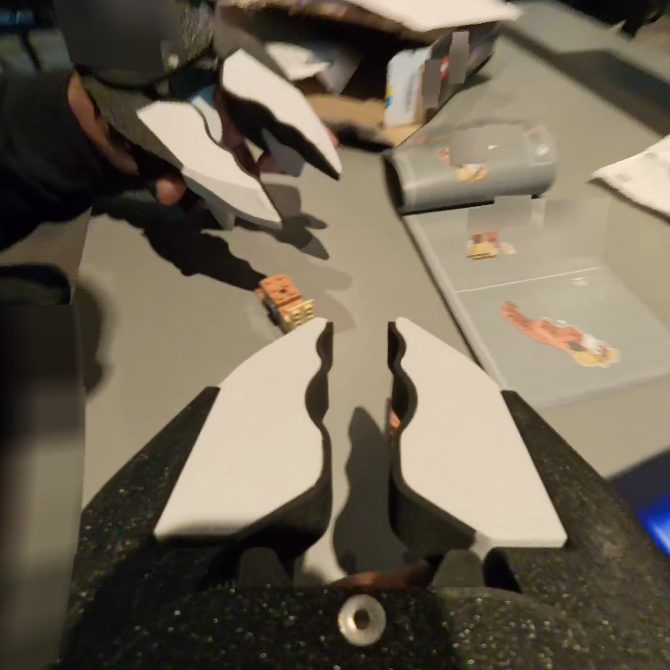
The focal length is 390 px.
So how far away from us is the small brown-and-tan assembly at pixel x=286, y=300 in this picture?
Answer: ~23.9cm
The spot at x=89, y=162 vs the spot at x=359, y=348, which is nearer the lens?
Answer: the spot at x=359, y=348
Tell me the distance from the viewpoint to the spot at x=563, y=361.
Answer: ~22.4cm
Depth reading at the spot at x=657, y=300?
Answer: ~25.6cm
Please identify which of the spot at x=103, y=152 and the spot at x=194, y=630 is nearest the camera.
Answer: the spot at x=194, y=630
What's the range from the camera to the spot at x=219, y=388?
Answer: ~9.5cm
